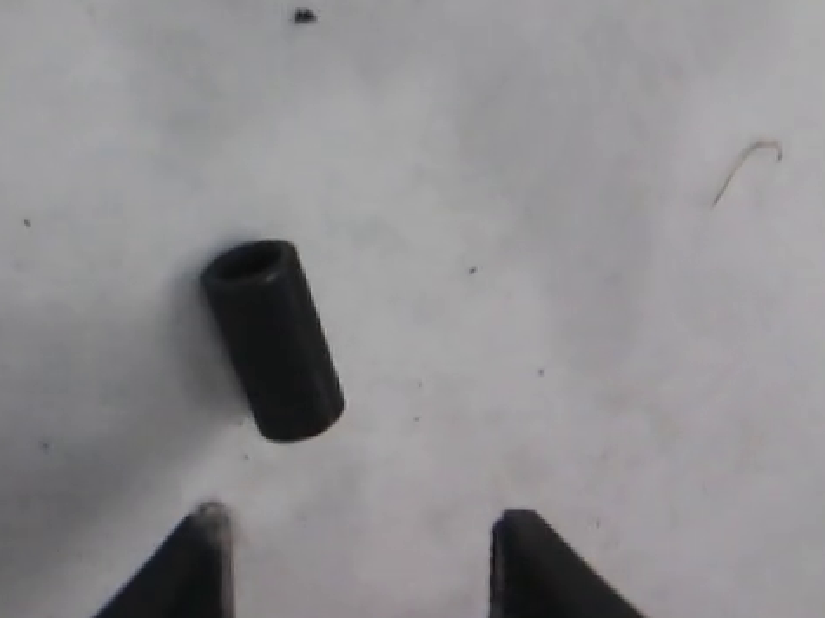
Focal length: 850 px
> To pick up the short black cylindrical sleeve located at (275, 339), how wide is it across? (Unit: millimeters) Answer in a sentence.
In reality, the short black cylindrical sleeve located at (275, 339) is 17 millimeters wide.
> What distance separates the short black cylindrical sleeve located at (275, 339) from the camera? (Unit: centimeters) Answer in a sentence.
The short black cylindrical sleeve located at (275, 339) is at a depth of 14.6 centimeters.
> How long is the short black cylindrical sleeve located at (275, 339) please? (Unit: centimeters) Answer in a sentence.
The estimated length of the short black cylindrical sleeve located at (275, 339) is 3.7 centimeters.
